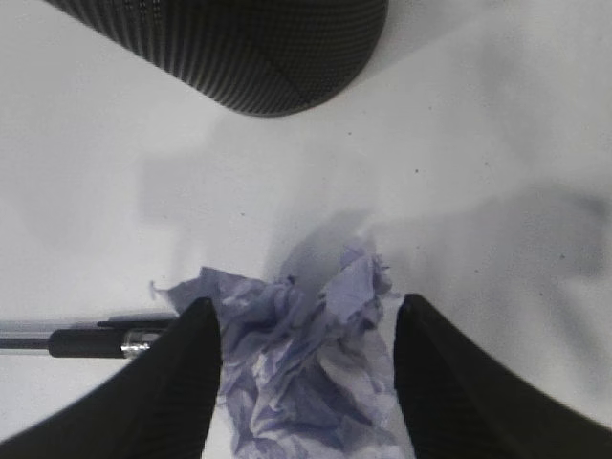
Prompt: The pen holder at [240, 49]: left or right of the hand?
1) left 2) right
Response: 1

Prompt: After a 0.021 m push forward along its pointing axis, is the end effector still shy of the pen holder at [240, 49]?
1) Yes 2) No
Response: 2

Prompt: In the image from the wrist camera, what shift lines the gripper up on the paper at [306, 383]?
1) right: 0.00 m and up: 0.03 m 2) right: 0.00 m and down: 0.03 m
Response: 2

